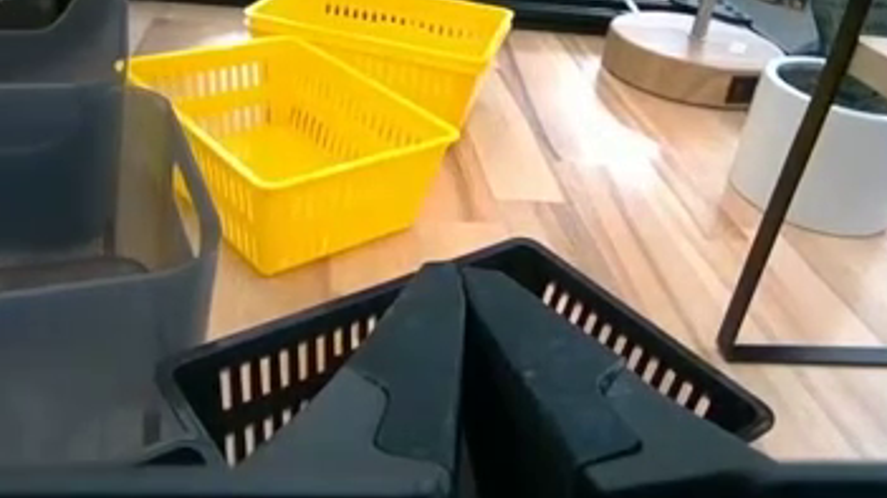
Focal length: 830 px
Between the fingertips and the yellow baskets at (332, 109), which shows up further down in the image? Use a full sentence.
The fingertips are further down in the image.
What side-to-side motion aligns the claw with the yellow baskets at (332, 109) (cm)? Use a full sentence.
To line the gripper up with the yellow baskets at (332, 109), it needs to move 4.3 centimetres left.
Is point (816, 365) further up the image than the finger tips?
No.
